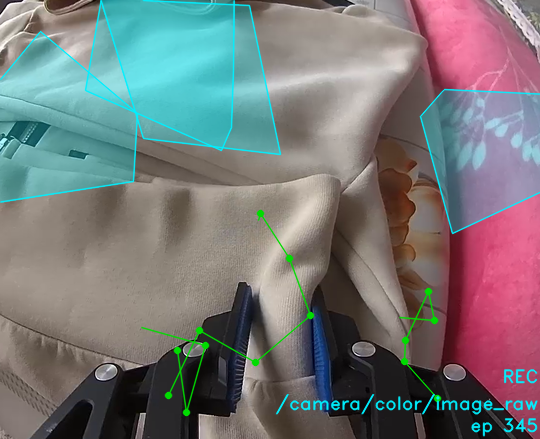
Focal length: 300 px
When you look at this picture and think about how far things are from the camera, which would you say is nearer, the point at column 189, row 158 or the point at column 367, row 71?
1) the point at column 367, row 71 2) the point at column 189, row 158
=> 2
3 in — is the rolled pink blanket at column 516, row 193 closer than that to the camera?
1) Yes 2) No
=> 2
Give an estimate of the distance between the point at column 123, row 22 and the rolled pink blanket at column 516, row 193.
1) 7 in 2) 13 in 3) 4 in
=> 2
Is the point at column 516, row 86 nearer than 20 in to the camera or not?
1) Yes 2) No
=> 1
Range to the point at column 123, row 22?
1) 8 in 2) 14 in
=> 1
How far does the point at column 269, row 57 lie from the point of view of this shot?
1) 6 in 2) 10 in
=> 1
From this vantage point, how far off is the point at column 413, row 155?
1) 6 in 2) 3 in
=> 1
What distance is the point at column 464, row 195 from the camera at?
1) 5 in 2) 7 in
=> 2
